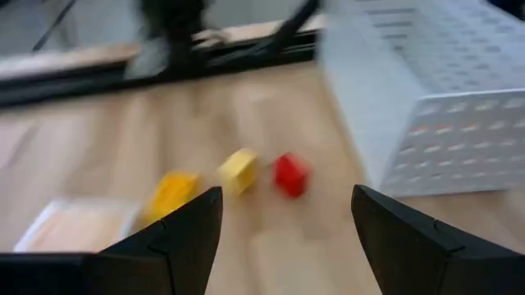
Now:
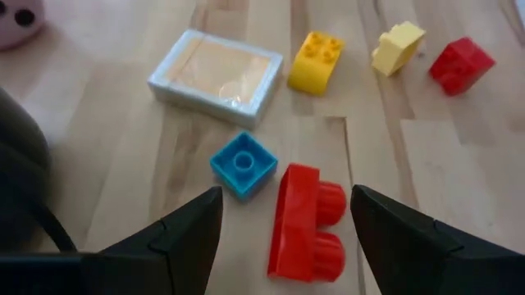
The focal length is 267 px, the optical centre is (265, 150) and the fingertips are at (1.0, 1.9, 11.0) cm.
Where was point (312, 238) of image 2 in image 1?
out of view
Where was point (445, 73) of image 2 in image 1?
[281, 182]
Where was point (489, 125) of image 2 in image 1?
[325, 220]
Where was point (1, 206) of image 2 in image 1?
out of view
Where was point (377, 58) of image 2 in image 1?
[223, 184]
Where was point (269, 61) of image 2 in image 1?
[124, 213]
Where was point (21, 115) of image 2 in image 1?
out of view
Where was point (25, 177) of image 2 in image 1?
out of view
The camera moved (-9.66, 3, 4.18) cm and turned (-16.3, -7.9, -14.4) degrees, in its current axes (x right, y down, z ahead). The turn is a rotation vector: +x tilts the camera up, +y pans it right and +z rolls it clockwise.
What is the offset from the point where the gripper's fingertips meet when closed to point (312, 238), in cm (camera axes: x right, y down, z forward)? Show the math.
Match in image 1: out of view, so can't triangulate
Estimated depth ≈ 14.1 cm
Right of the camera = (x − centre x) × depth ÷ focal length = (312 − 265) × 14.1 ÷ 267 = 2.5 cm
Down from the camera = (y − centre y) × depth ÷ focal length = (238 − 150) × 14.1 ÷ 267 = 4.6 cm
From the fingertips = (right, down, depth) − fingertips = (2.5, 4.6, 14.1) − (1.0, 1.9, 11.0) = (1.5, 2.7, 3.1) cm
Would the fingertips close on that exact spot? no
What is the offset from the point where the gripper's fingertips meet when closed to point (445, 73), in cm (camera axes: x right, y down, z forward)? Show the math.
Match in image 1: (281, 182)
Lens distortion: small
Without the rotation = (281, 182) rotated by (16.3, 7.9, 14.4) degrees = (319, 114)
Shift in x = 319 − 445 = -126 px
Pixels from centre = 319 − 265 = 54 px
Depth = (focal length × move right − pixels from centre × move ahead) ÷ shift = (267 × (-9.66) − 54 × 4.18) ÷ (-126) = (-2579.22 − 225.72) ÷ (-126) = -2804.94 ÷ (-126) = 22.3 cm
Right of the camera ≈ 15.2 cm
Down from the camera ≈ -6.5 cm
From the fingertips = (right, down, depth) − fingertips = (15.2, -6.5, 22.3) − (1.0, 1.9, 11.0) = (14.2, -8.4, 11.3) cm
Would the fingertips close on that exact spot? no
